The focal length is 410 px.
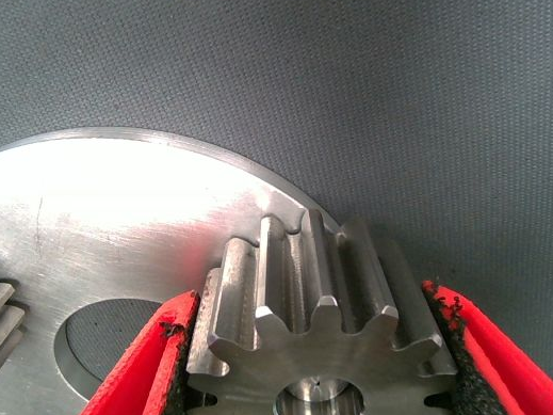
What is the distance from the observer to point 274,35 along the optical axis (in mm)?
75

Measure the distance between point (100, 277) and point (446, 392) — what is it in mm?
78

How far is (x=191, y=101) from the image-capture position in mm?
82

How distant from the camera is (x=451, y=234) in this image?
9.9 cm

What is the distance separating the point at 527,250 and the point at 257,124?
0.074 m

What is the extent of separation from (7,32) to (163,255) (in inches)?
2.12

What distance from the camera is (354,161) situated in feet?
0.292

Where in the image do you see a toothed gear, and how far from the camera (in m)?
[318, 338], 0.068 m

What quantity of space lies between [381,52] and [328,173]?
0.089 feet

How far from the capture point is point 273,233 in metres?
0.088

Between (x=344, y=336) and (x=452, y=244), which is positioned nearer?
(x=344, y=336)

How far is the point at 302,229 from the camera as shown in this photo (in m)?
0.089

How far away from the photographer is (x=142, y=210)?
8.8 centimetres

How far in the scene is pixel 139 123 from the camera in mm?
85

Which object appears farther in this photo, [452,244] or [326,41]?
[452,244]

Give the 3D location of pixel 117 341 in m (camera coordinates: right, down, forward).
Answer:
(-0.044, 0.037, 0.114)

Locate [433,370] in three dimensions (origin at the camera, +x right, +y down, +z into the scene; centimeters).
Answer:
(2.8, 2.9, 7.3)

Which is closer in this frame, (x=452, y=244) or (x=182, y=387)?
(x=182, y=387)
